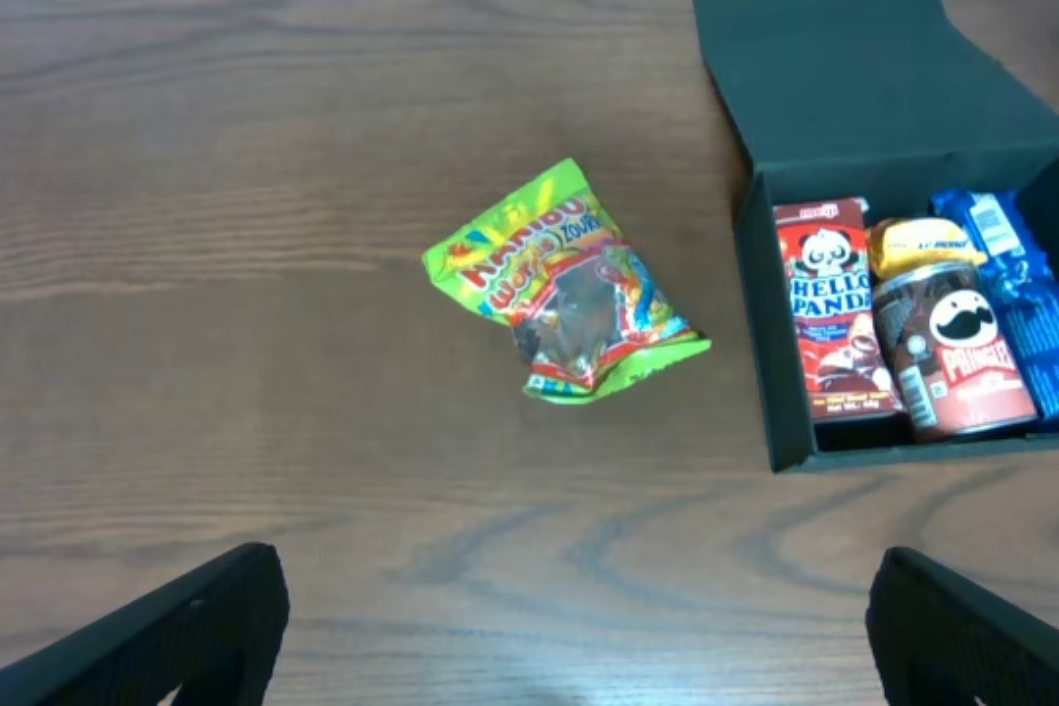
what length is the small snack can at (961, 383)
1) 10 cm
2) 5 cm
1
